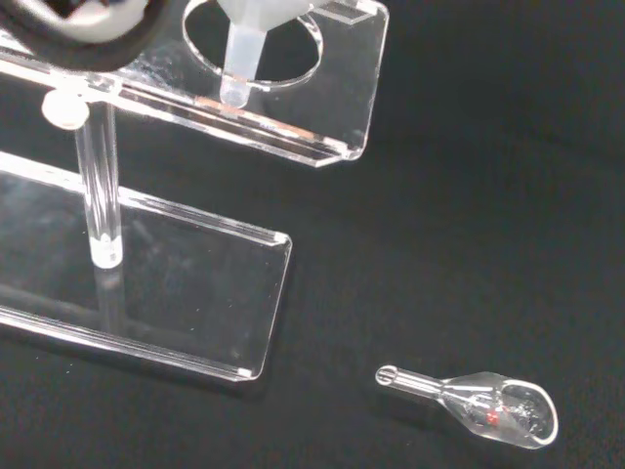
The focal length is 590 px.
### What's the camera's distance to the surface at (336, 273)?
14.7 inches.

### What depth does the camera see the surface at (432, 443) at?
Approximately 13.1 inches.

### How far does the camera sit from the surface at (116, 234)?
Maybe 12.4 inches.

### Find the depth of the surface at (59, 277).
About 12.9 inches.

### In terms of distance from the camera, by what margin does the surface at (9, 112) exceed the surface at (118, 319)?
About 2.0 inches further away.

